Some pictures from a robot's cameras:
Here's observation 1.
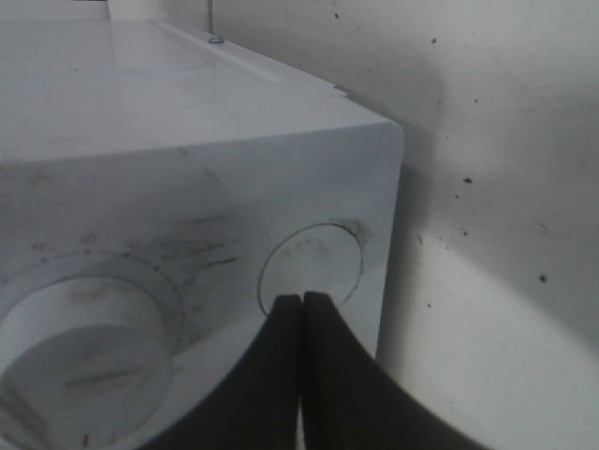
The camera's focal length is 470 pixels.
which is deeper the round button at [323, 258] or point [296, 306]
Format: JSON {"estimate": "round button at [323, 258]"}
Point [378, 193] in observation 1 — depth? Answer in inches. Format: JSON {"estimate_in": 5.5}
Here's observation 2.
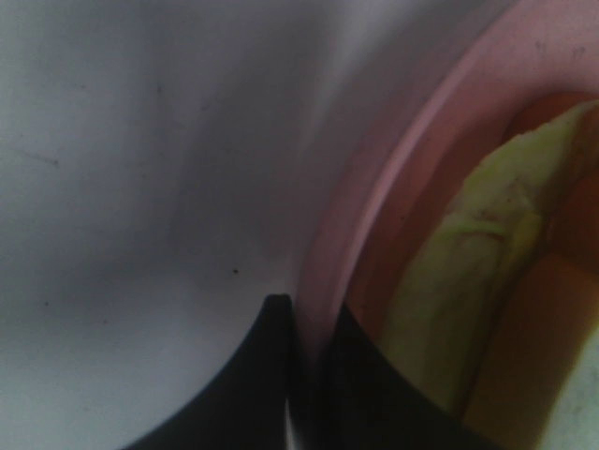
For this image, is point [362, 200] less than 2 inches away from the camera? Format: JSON {"estimate": false}
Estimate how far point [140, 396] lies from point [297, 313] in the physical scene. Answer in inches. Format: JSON {"estimate_in": 2.6}
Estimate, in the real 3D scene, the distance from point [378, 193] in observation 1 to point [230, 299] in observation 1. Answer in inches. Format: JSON {"estimate_in": 2.1}
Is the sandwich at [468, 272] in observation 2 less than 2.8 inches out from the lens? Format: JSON {"estimate": false}
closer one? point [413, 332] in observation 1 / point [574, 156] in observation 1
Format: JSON {"estimate": "point [574, 156] in observation 1"}
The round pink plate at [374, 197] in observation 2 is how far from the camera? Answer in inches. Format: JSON {"estimate_in": 3.4}
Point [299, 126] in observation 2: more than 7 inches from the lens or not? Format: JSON {"estimate": false}
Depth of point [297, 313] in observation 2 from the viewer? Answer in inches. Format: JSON {"estimate_in": 3.9}
